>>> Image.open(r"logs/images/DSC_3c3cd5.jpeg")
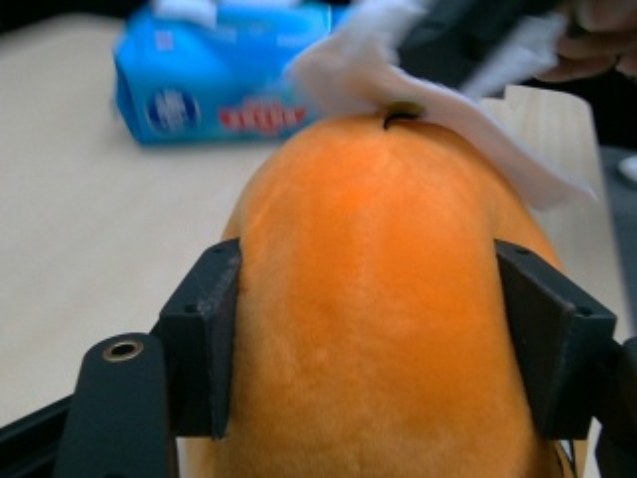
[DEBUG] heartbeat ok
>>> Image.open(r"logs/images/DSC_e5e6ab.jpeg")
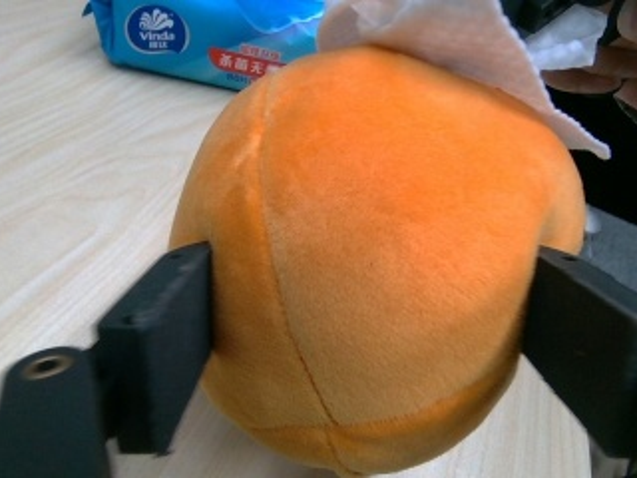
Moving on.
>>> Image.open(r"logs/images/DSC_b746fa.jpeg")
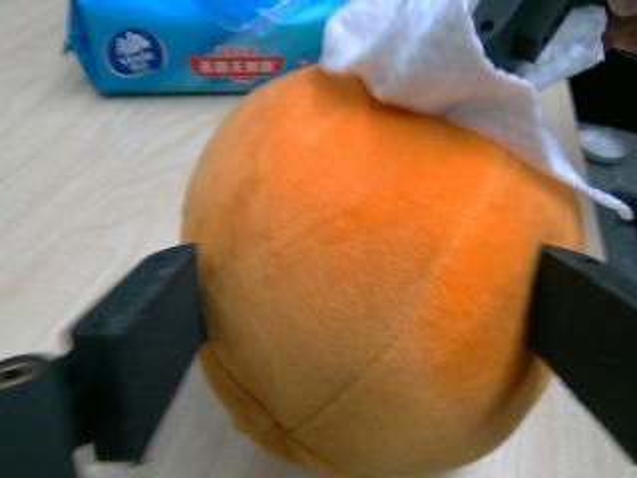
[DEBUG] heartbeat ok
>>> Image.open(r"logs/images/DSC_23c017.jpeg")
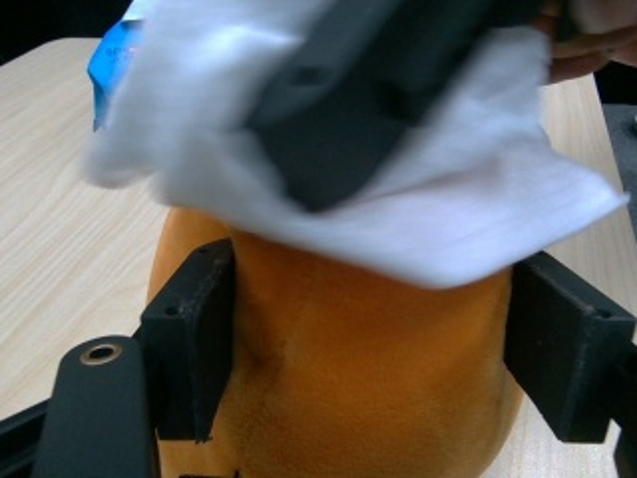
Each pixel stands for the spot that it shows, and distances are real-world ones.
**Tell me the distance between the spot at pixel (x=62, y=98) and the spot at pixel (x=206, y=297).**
0.425 metres

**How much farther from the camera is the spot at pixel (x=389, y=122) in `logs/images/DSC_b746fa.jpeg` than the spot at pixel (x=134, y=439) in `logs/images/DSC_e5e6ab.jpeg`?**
0.033 metres

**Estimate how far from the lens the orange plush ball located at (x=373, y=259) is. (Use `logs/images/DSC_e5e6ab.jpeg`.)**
0.075 metres

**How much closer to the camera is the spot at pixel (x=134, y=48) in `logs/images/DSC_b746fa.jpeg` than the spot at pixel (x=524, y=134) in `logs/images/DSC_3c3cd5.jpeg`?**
0.076 metres

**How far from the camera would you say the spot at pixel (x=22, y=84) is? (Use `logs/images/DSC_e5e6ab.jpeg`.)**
0.243 metres

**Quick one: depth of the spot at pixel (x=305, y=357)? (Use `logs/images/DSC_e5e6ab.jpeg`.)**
0.076 metres

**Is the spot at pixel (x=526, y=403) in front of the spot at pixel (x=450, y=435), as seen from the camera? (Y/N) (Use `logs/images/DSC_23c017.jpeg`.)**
N

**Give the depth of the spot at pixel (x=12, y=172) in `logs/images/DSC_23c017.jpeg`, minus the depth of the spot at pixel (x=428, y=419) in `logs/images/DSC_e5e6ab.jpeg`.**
0.244 metres

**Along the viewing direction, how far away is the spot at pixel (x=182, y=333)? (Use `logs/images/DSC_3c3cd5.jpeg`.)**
0.068 metres

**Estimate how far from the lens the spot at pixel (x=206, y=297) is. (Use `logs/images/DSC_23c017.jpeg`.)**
0.072 metres

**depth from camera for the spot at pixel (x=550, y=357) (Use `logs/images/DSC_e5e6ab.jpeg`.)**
0.081 metres

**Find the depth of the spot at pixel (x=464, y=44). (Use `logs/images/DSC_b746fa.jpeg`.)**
0.084 metres

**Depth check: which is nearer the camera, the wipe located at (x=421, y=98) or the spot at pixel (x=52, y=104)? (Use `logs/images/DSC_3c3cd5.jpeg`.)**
The wipe located at (x=421, y=98)

